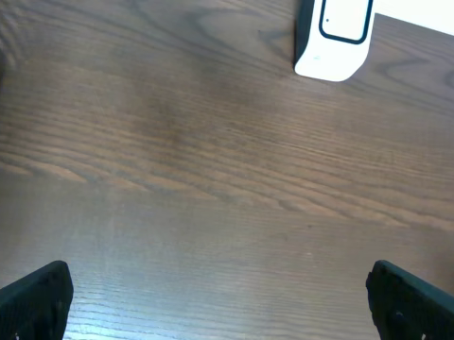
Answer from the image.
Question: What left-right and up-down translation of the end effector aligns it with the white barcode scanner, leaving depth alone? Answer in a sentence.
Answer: To face the white barcode scanner head-on, the hand should translate 15 centimeters right and 7 centimeters up.

